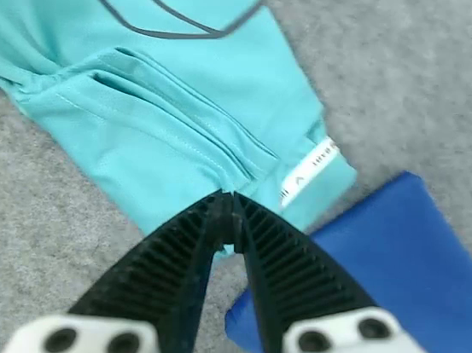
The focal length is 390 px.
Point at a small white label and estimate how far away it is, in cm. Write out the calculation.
Pixel: (311, 164)
Edge pixels: (280, 197), (334, 142)
Size in the image = √((334 − 280)² + (197 − 142)²) = 77 px
True size ≈ 4.2 cm
Depth = focal length × true size / size in the image = 390 × 4.2 / 77 = 21.3 cm
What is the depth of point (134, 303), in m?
0.08
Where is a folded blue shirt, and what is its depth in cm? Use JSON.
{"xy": [416, 274], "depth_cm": 25.8}
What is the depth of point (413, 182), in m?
0.24
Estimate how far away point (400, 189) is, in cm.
24.1
